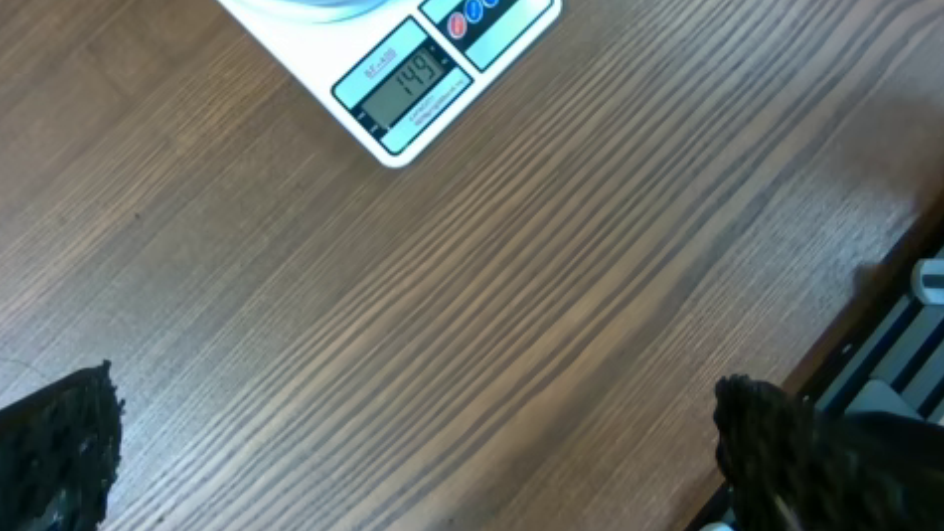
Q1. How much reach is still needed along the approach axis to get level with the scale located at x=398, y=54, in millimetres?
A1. Roughly 302 mm.

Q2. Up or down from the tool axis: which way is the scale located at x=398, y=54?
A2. Down.

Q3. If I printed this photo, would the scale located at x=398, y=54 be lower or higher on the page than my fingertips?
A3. Higher.

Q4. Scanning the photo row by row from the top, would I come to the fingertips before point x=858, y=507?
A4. Yes.

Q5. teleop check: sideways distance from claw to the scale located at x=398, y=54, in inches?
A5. 0.8 in to the left.

